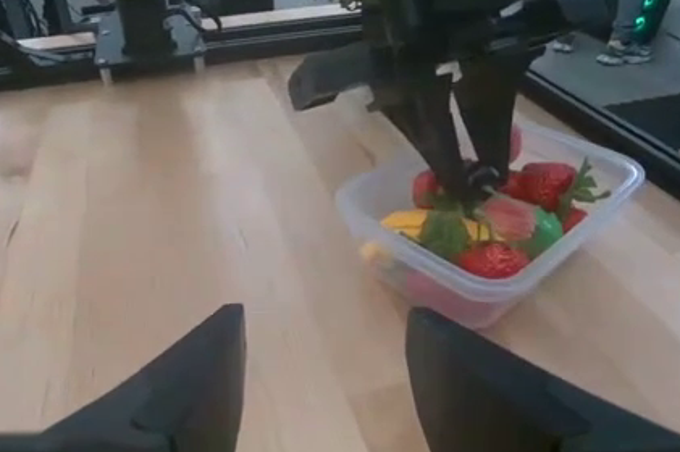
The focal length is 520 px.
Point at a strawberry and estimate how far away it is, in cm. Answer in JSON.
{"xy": [495, 262], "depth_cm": 26.4}
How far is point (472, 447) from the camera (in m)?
0.078
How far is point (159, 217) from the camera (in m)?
0.393
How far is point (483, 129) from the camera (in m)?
0.308
